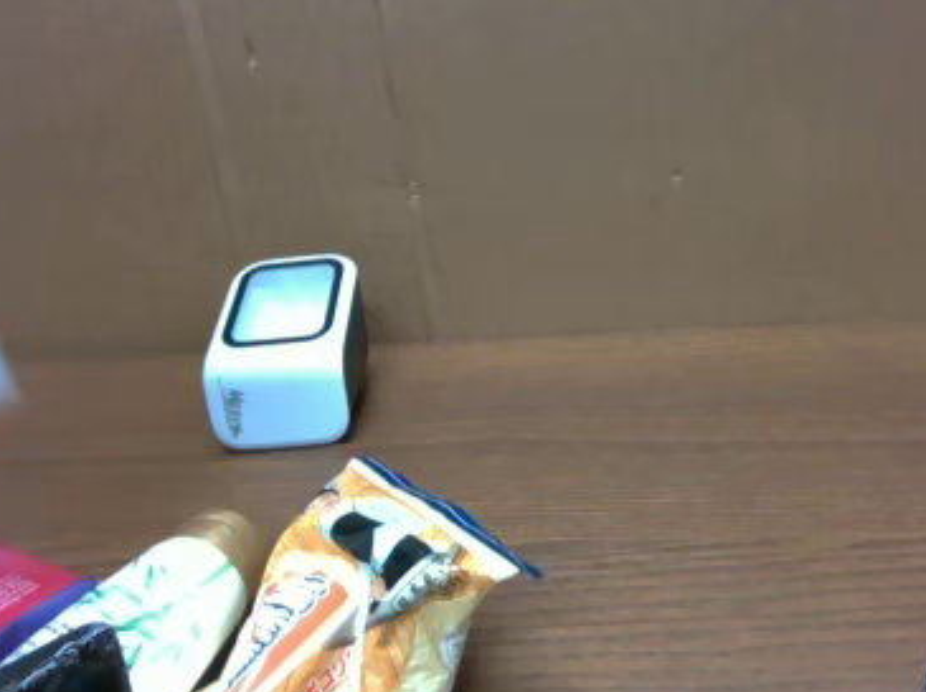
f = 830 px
Robot, how far forward along the gripper's axis is the Pantene tube located at 168,602 from your fingertips?
~19.3 centimeters

The Pantene tube located at 168,602, left or right of the fingertips, and how much?
14.5 centimeters to the left

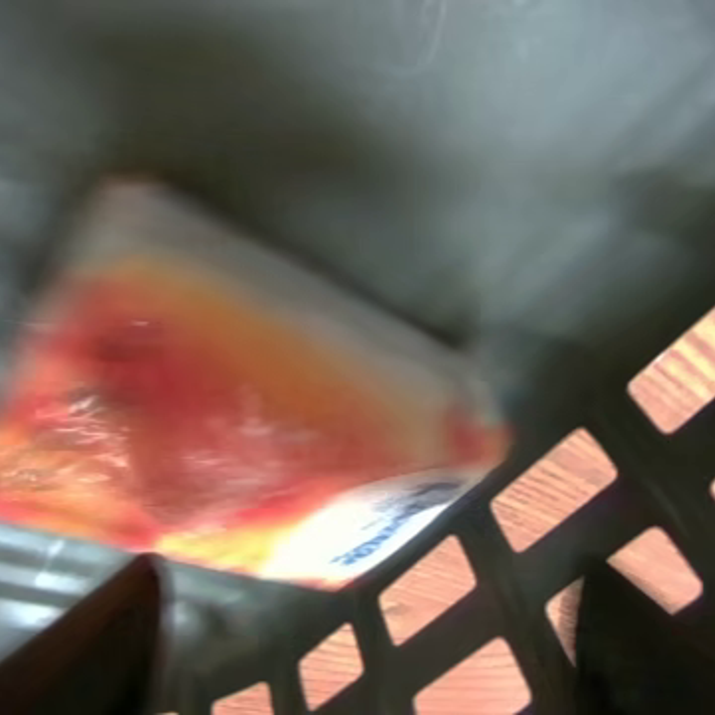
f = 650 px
Robot, how far forward along the gripper's axis is the packet located at 237,428 from your fingertips?
~1.7 centimeters

The packet located at 237,428, left or right of the fingertips, and how much?
1.8 centimeters to the left

